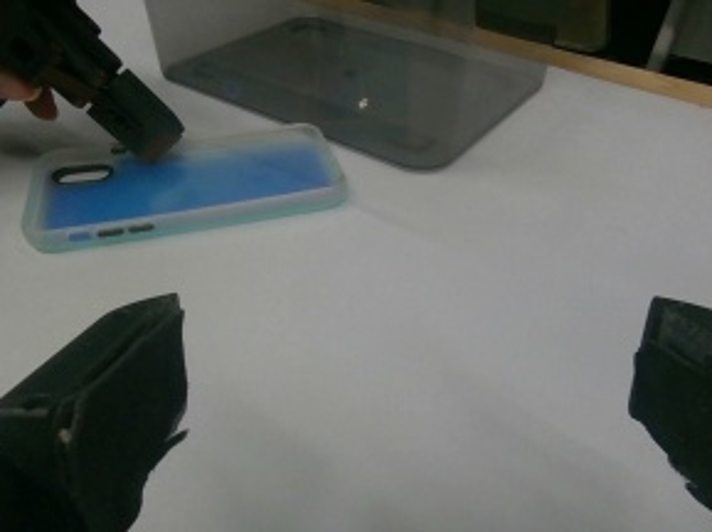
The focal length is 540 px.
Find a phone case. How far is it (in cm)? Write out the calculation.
Position in the image: (107, 198)
Endpoints: (27, 204), (338, 169)
Size in pixels = sqrt((338 - 27)^2 + (204 - 169)^2) = 313 px
Actual size ≈ 15.3 cm
Depth = focal length * actual size / size in pixels = 540 * 15.3 / 313 = 26.4 cm
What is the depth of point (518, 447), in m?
0.169
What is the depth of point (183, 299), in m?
0.215
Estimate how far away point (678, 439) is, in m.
0.080
